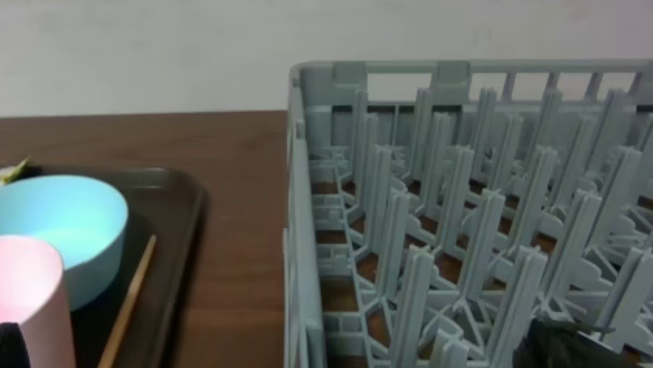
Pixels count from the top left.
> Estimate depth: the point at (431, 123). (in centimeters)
47.2 centimeters
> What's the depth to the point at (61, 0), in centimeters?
51.4 centimeters
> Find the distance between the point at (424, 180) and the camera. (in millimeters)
418 millimeters
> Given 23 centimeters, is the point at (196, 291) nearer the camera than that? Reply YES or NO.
NO
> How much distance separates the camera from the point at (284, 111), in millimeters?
611 millimeters
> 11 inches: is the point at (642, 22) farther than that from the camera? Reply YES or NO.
YES
